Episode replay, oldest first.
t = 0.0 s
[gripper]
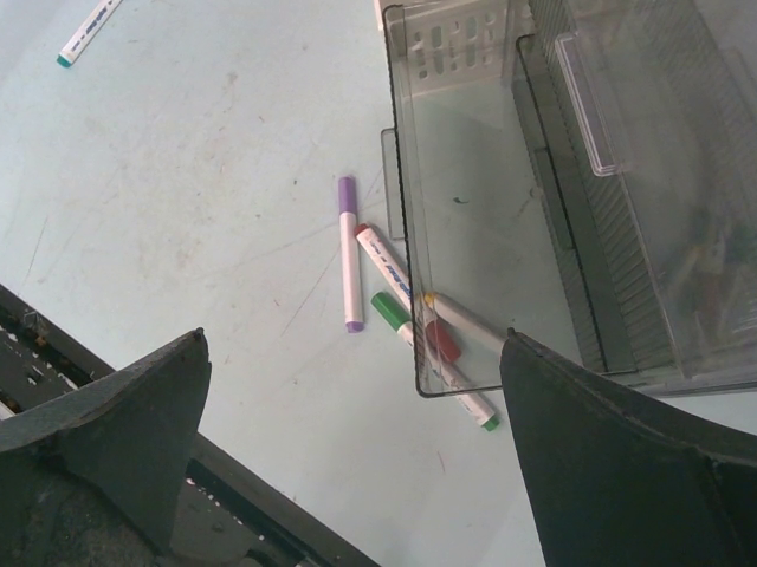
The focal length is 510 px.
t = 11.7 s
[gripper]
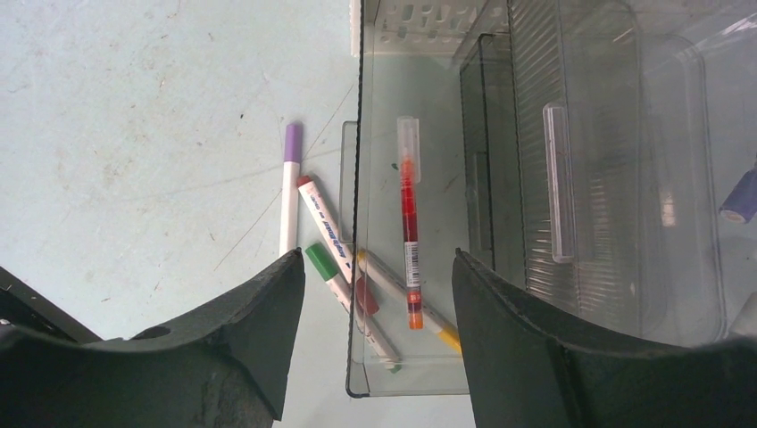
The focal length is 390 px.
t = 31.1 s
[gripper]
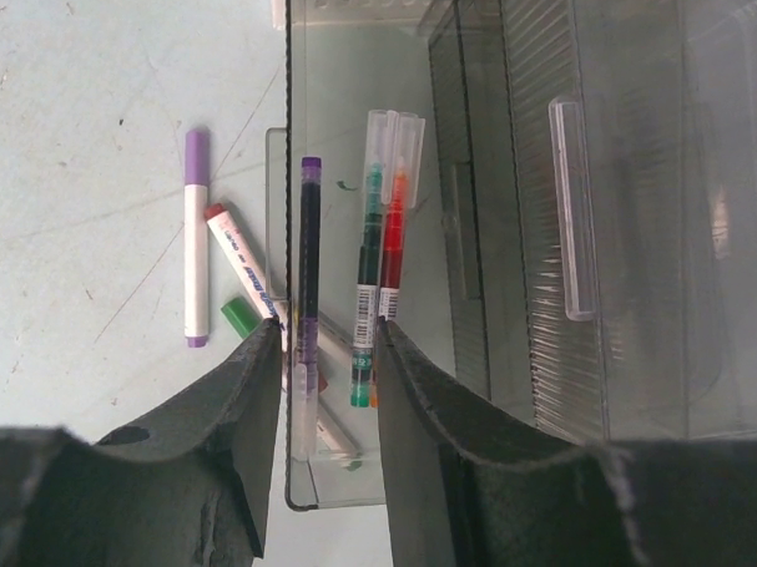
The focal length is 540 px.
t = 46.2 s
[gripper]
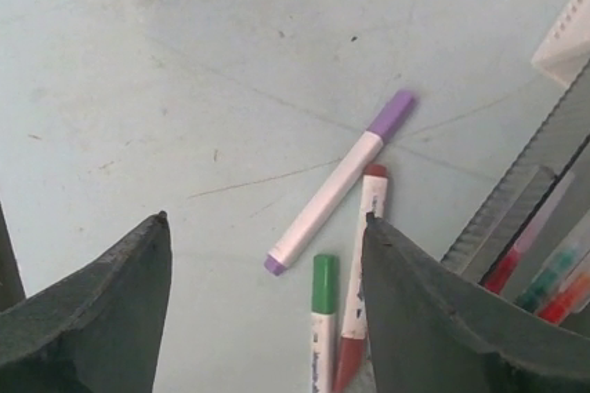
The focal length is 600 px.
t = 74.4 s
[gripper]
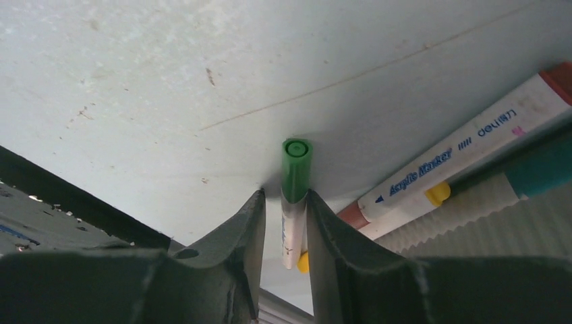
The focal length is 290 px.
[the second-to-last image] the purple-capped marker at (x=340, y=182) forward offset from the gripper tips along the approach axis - 112 mm
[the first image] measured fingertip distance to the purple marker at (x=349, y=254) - 238 mm
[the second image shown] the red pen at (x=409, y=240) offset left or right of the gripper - 20 mm right
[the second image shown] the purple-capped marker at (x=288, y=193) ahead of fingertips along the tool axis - 124 mm
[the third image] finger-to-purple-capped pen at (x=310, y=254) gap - 90 mm
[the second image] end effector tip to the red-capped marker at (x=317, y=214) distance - 163 mm
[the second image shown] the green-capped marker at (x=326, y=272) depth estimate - 305 mm
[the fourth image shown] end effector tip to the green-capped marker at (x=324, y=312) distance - 175 mm
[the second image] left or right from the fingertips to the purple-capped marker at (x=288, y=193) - left
